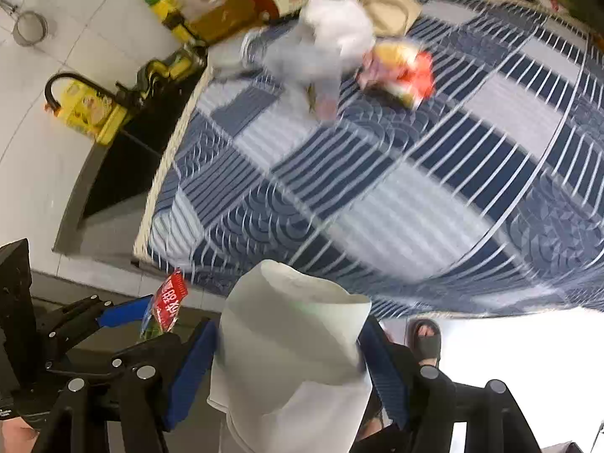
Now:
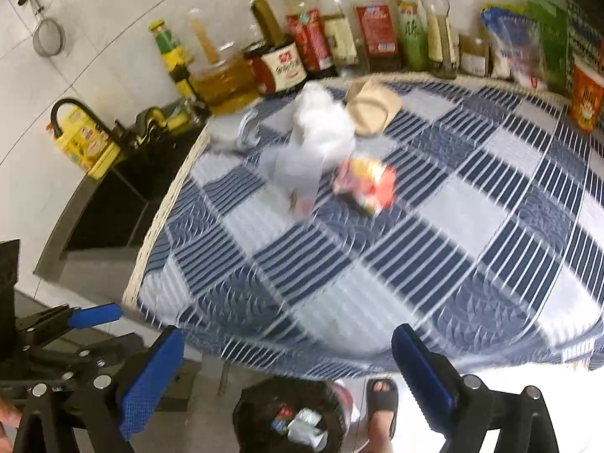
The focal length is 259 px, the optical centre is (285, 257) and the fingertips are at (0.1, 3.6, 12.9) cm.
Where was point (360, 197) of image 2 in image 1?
[393, 87]
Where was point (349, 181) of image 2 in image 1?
[376, 71]
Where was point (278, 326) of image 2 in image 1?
[309, 247]
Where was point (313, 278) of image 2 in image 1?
[348, 184]
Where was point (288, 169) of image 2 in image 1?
[299, 64]
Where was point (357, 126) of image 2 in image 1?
[375, 28]
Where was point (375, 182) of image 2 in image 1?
[408, 66]
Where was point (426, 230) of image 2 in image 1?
[477, 126]
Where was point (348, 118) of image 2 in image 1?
[363, 14]
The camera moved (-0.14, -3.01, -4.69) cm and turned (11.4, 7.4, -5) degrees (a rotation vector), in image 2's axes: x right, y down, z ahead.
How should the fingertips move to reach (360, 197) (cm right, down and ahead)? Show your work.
Same point in image 1: (393, 87)
Lens distortion: too large to triangulate
Estimated depth ≈ 21.8 cm
Right of the camera ≈ 6.6 cm
Down from the camera ≈ -5.4 cm
From the fingertips = (right, down, depth) − fingertips = (6.6, -5.4, 21.8) − (0.1, 3.6, 12.9) = (6.5, -9.0, 8.9) cm
If I closed now, would that point be between the fingertips? no
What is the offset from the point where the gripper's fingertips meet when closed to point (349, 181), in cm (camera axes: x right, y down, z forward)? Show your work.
Same point in image 1: (376, 71)
Lens distortion: too large to triangulate
Estimated depth ≈ 21.9 cm
Right of the camera ≈ 5.7 cm
Down from the camera ≈ -6.7 cm
From the fingertips = (right, down, depth) − fingertips = (5.7, -6.7, 21.9) − (0.1, 3.6, 12.9) = (5.6, -10.3, 9.0) cm
If I closed now, would that point be between the fingertips? no
